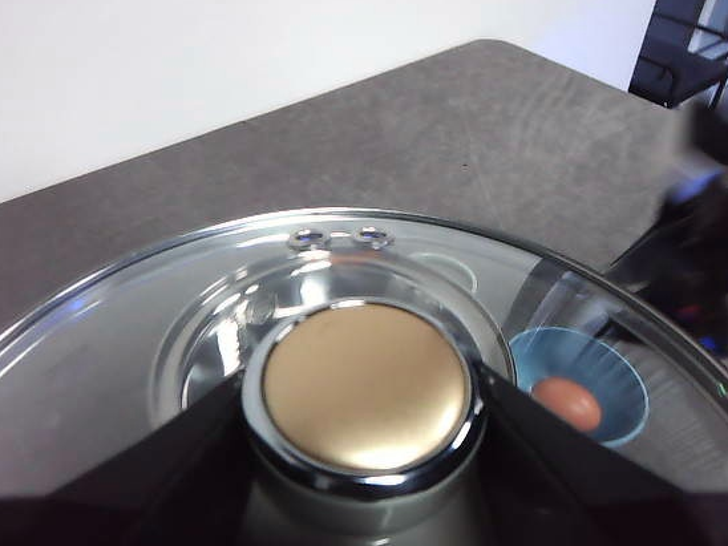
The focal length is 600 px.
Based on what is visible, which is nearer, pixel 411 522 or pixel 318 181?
pixel 411 522

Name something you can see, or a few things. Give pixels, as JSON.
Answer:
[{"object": "blue plate", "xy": [619, 399]}, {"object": "glass lid", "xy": [101, 365]}, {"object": "brown egg", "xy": [567, 403]}]

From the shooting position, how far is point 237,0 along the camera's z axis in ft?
2.580

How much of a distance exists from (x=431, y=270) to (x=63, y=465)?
111 mm

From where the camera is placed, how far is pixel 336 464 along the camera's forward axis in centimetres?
9.0

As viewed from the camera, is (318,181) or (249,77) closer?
(318,181)

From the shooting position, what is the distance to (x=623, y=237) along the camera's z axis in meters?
0.708

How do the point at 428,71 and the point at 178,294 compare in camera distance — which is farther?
the point at 428,71

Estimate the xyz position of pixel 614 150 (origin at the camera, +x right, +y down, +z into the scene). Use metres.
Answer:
(0.352, -0.172, 0.848)

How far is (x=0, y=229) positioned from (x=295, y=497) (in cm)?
75.0

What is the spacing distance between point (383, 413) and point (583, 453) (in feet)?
0.100

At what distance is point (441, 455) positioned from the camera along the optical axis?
0.092 m

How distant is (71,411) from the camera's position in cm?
15.8

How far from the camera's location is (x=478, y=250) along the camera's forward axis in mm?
198

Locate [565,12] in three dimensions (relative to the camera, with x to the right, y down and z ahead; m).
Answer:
(0.428, -0.555, 1.280)

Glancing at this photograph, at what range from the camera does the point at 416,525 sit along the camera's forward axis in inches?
3.95

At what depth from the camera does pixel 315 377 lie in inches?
3.99

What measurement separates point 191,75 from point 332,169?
22.7 centimetres
